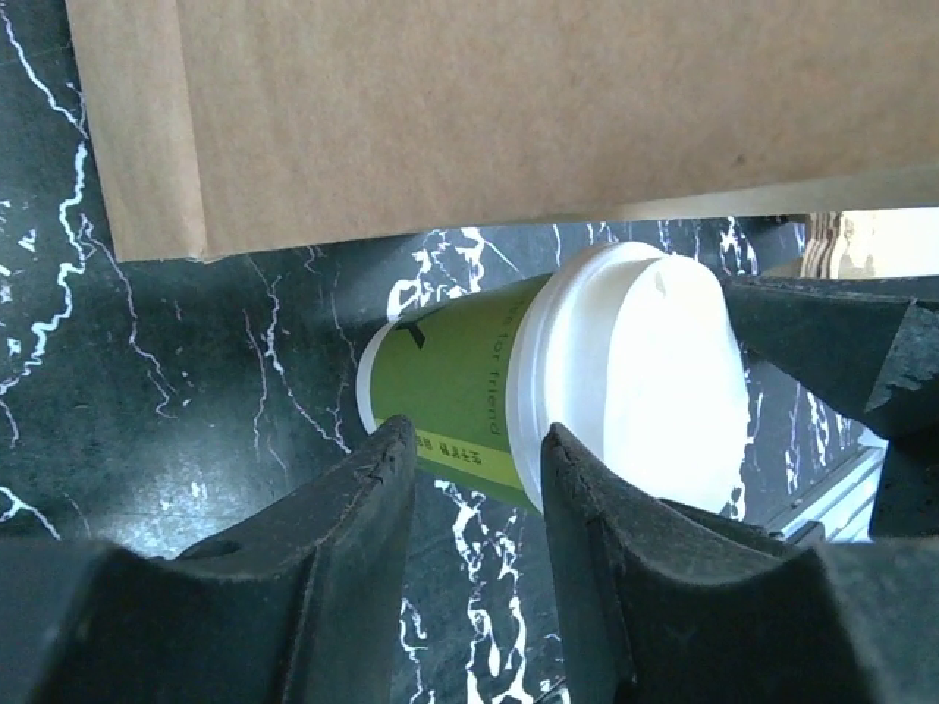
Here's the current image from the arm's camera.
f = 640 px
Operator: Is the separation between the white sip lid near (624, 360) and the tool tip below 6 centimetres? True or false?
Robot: True.
